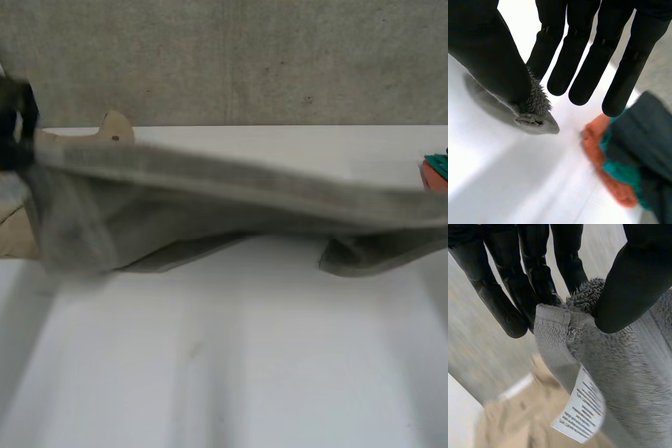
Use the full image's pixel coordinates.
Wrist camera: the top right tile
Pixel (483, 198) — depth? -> 28.6 centimetres.
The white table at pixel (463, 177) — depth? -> 28.3 centimetres.
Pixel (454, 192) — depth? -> 27.1 centimetres.
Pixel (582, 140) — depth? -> 43.0 centimetres.
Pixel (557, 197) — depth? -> 34.8 centimetres.
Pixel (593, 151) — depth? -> 41.5 centimetres.
